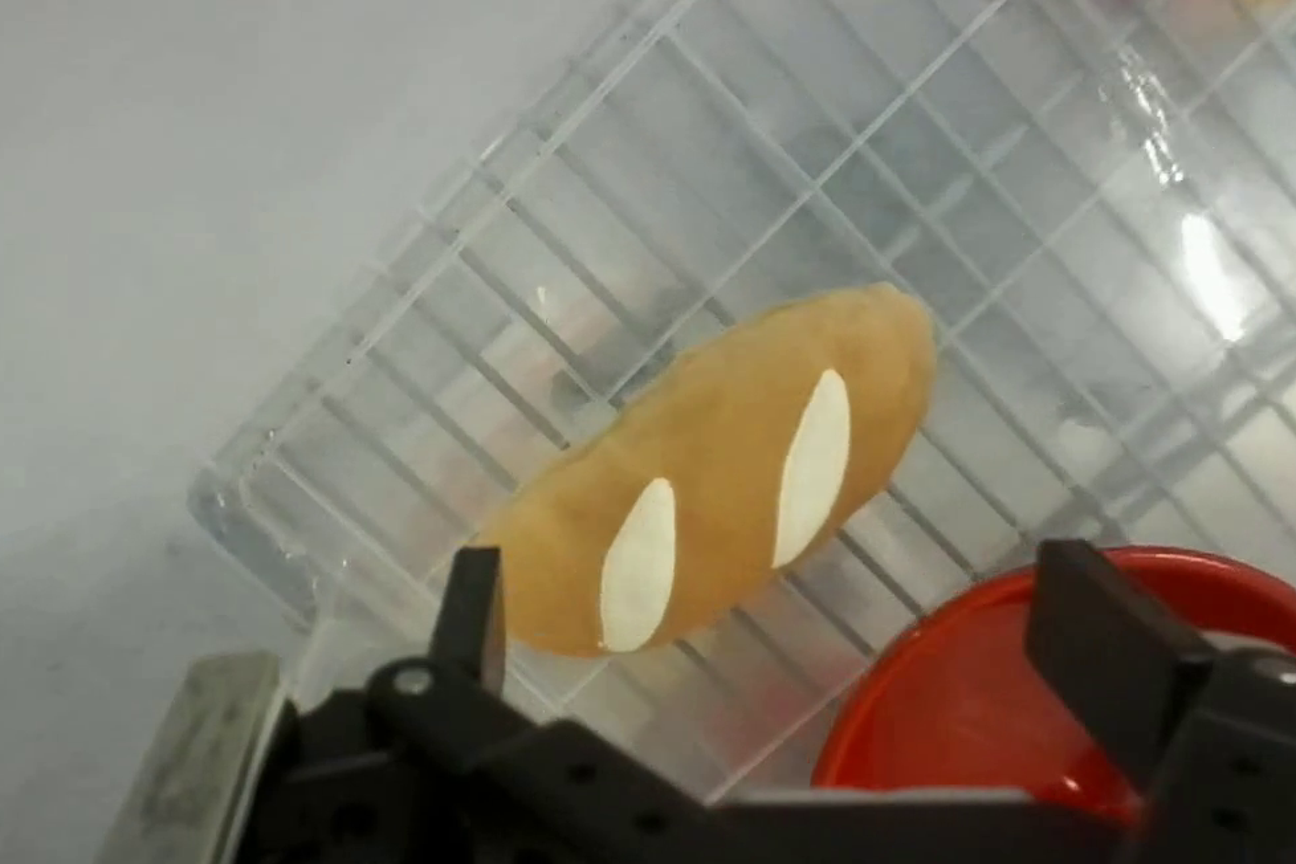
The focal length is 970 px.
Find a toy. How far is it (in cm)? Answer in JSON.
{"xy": [725, 477], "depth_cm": 24.0}
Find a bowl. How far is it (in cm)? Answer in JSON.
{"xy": [964, 704], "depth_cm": 29.6}
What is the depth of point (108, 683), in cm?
31.6
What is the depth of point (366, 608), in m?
0.311
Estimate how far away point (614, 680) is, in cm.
31.9
